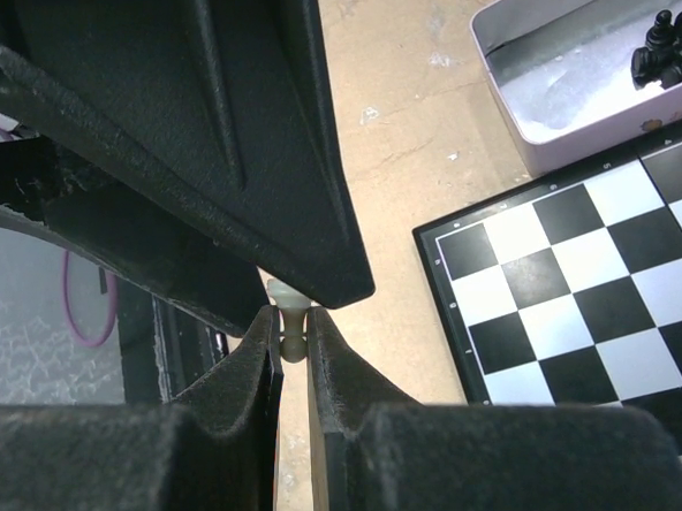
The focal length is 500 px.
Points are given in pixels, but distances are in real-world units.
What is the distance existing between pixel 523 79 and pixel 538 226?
0.118 meters

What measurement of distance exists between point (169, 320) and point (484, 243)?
0.276 m

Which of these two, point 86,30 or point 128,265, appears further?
point 128,265

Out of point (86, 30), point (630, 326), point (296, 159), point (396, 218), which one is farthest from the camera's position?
point (396, 218)

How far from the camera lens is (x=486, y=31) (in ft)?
1.198

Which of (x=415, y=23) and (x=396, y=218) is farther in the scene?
(x=415, y=23)

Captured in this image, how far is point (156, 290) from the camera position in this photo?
0.141m

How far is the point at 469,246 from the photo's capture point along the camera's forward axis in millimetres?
338

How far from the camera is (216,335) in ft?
1.368

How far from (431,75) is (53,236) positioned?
345 mm

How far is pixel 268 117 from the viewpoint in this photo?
107 mm

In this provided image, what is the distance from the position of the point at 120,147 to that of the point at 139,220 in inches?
2.23

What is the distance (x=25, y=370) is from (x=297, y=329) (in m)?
0.502

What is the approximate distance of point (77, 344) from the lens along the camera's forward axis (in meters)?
0.480

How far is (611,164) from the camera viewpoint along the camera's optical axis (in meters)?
0.318

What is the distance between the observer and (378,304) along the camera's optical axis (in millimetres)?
370

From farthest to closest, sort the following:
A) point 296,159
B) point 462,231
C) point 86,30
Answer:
point 462,231
point 296,159
point 86,30

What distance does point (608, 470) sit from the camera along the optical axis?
3.3cm

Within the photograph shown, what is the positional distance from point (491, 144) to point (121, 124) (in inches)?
12.74

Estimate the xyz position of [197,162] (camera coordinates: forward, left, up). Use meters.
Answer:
(0.095, 0.028, 0.018)

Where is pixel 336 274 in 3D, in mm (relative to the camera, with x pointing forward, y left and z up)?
(107, 1, -4)

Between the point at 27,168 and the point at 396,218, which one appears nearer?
the point at 27,168

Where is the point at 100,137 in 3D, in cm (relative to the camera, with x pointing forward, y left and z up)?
(8.4, 4.2, 2.1)
